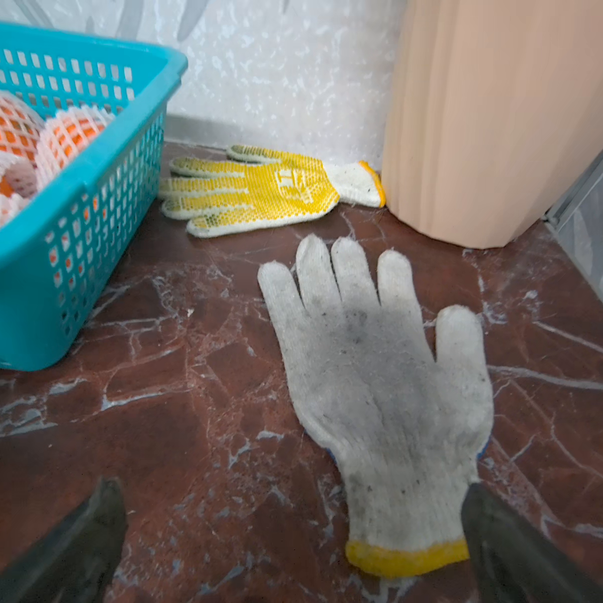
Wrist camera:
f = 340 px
How far left/right must the TCP travel to sit in line with the yellow-dotted glove at (263, 188) in inches?
Answer: left 1.2 in
From the wrist camera view, is the white glove at (378, 387) on the gripper's left side? Reply YES or NO.
Answer: NO
What is the depth gap between the gripper fingertips and the yellow-dotted glove at (263, 188), along the approach direction only in inches?
Answer: approximately 11.4 in
Report the yellow-dotted glove at (263, 188)'s offset above or below the gripper's aim line in the gripper frame. (Unit: inches)
Answer: up 1.3 in
